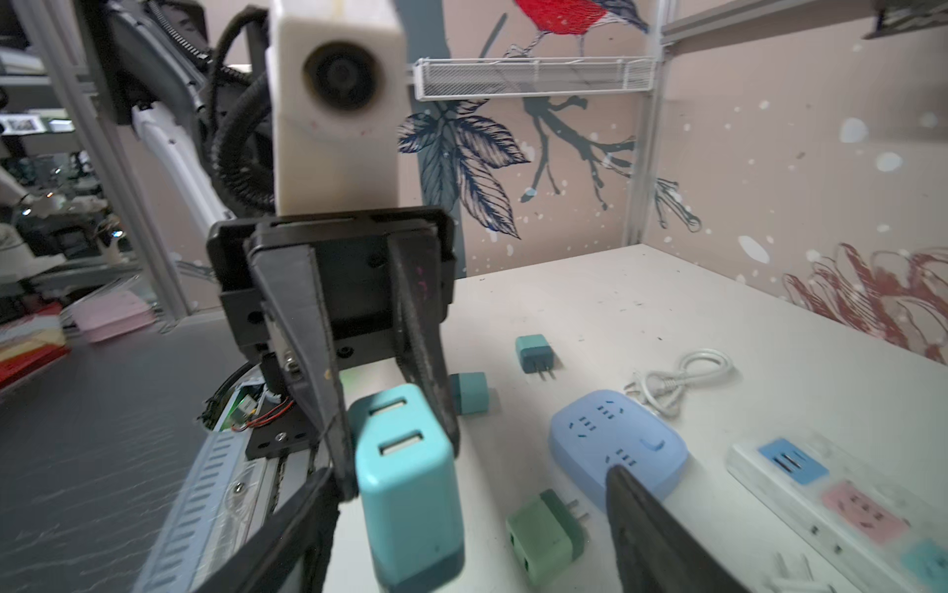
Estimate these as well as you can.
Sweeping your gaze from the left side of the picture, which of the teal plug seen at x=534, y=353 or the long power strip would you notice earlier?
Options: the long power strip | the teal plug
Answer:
the teal plug
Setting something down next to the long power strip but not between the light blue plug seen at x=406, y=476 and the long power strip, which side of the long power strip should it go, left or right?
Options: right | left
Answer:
right
